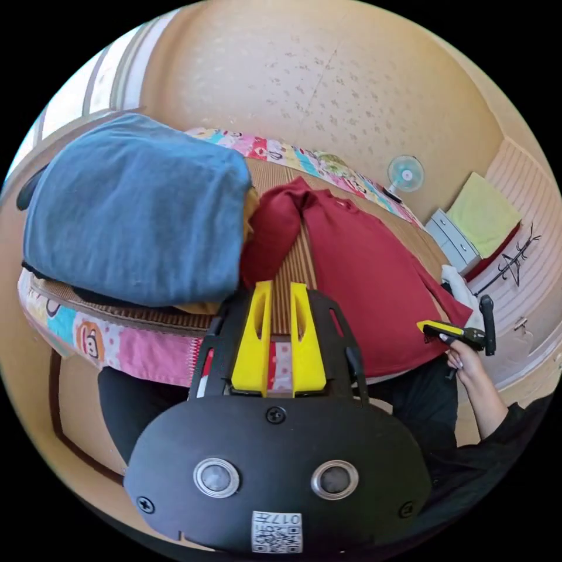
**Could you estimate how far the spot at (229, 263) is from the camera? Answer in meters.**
0.148 m, roughly.

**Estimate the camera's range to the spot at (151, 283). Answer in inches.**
The depth is 4.6 in.

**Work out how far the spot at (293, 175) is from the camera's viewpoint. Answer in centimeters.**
Looks like 75.7 cm.

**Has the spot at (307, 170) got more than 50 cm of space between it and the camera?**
yes

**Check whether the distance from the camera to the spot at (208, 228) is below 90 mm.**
no

